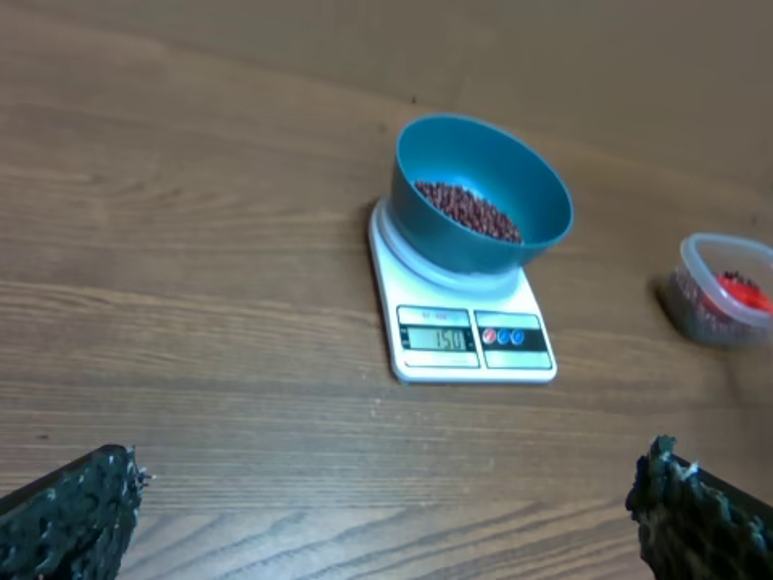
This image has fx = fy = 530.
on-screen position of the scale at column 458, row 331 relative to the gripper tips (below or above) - above
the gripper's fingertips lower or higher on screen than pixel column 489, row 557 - higher
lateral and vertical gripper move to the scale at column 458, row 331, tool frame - 2.1 in to the right, then 6.0 in down
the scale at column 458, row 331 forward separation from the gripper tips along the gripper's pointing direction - 12.3 in
